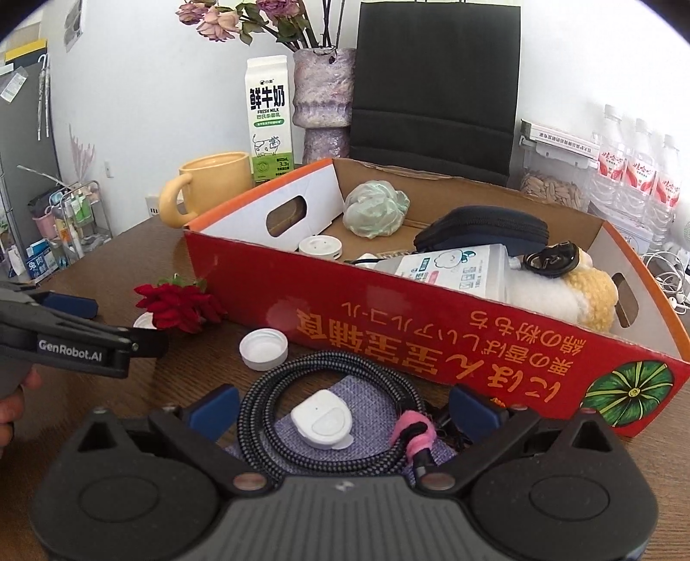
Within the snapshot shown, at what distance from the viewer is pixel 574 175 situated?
12.81 inches

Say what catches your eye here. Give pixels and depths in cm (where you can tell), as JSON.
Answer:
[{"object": "red box", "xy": [431, 327], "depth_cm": 15.1}, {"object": "coiled cable", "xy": [275, 389]}]

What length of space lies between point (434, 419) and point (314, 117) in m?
0.498

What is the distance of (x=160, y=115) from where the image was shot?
781 mm

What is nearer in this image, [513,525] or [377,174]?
[513,525]

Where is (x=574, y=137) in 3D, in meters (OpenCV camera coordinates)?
(0.278, -0.211, 0.274)

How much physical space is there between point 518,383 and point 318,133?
0.505m

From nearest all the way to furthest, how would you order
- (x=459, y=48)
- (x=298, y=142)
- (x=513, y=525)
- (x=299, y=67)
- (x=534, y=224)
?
(x=513, y=525) < (x=534, y=224) < (x=459, y=48) < (x=299, y=67) < (x=298, y=142)

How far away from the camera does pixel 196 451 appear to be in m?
0.063

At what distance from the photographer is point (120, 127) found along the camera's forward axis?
91.0 centimetres

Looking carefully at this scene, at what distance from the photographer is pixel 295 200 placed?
30.0 cm

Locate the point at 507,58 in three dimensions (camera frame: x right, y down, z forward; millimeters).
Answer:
(212, -333, 282)

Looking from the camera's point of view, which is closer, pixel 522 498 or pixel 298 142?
pixel 522 498

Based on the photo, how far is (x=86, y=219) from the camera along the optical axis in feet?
3.781

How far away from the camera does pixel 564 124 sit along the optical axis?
369 millimetres

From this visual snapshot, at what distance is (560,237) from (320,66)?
43.1cm

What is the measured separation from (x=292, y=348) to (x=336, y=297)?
57 millimetres

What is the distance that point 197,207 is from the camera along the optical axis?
35.5 centimetres
